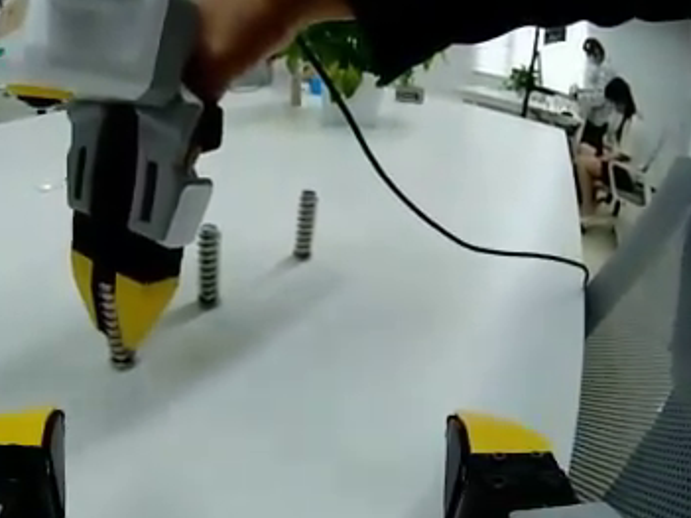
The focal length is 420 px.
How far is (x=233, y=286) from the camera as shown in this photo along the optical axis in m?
0.303

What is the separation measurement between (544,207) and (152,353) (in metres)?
0.562

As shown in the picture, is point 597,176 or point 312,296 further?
point 597,176

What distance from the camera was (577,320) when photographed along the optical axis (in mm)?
321

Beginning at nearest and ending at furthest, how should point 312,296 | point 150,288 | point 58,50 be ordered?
point 58,50
point 150,288
point 312,296

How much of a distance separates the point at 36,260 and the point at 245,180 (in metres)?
0.288

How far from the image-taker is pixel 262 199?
1.517 feet

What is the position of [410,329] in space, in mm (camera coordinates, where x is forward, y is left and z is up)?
(286, -46, -49)

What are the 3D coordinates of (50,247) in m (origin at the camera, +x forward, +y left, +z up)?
(0.302, 0.259, 0.006)

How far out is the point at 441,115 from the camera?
52.08 inches

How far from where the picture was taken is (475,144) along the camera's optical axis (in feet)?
3.079

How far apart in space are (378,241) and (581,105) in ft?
12.213

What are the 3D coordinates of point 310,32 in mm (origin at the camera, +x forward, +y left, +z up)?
(805, 60, 487)

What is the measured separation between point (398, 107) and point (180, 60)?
1.304m

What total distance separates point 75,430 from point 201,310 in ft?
0.410

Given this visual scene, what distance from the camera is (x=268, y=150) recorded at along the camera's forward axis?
657 millimetres

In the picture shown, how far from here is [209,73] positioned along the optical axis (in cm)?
15.5

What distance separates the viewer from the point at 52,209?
36.6 centimetres

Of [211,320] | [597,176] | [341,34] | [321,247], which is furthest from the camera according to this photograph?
[597,176]

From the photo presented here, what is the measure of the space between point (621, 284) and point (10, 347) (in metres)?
0.497

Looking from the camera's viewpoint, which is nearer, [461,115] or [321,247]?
[321,247]

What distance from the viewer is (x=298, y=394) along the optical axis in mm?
220

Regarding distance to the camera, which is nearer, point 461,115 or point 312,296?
point 312,296
